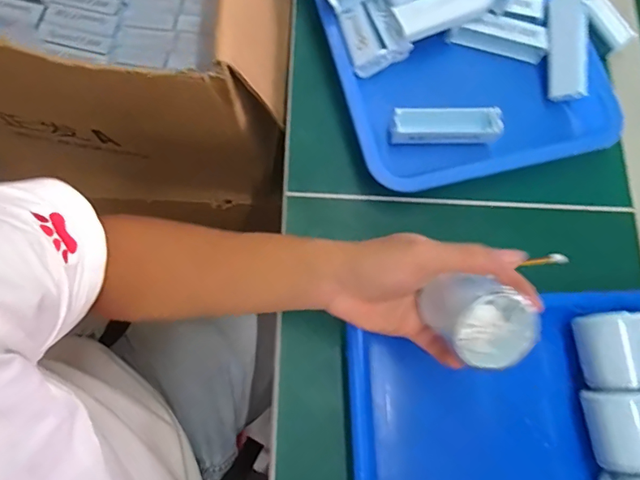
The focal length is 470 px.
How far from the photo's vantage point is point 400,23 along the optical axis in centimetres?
45.6

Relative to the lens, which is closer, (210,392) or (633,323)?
(633,323)

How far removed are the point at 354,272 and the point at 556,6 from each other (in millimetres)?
370

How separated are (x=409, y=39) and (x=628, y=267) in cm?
31.0

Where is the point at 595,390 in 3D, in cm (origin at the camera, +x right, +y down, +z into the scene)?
(22.7, 12.4, 39.8)

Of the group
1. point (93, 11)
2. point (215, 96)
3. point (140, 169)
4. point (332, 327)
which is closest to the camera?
point (215, 96)

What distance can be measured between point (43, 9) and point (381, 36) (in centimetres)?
50.1

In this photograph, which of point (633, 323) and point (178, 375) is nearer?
point (633, 323)

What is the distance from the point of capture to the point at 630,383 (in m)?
0.385

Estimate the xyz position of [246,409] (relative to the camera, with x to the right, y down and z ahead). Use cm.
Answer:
(-8.8, 19.9, 55.1)

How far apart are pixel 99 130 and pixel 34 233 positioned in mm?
311

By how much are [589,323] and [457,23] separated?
1.020 ft

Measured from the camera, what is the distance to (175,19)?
664 millimetres

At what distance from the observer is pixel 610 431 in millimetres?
381

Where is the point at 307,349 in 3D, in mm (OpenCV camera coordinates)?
(-12, 103, 445)

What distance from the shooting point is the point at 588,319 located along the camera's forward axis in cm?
40.5

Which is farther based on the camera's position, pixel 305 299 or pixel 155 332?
pixel 155 332

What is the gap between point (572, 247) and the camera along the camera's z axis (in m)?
0.504

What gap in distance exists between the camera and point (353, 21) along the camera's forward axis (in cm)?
47.3

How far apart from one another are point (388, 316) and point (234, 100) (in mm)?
222

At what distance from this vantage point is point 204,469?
20.38 inches

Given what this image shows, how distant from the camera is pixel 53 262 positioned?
255 millimetres

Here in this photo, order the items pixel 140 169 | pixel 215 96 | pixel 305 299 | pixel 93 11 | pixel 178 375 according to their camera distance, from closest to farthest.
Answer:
pixel 305 299
pixel 215 96
pixel 178 375
pixel 93 11
pixel 140 169
